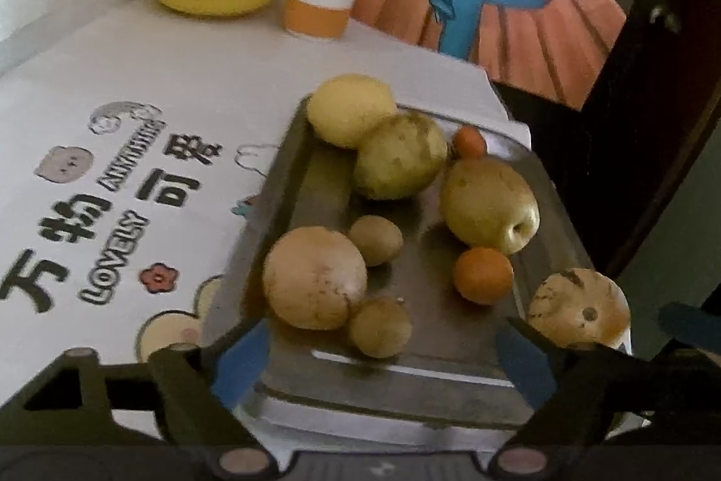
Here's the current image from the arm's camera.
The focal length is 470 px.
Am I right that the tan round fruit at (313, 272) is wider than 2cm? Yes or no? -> Yes.
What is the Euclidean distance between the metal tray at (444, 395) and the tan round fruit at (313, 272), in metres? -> 0.079m.
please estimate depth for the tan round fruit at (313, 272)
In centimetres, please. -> 19.3cm.
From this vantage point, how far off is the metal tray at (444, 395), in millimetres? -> 196mm.
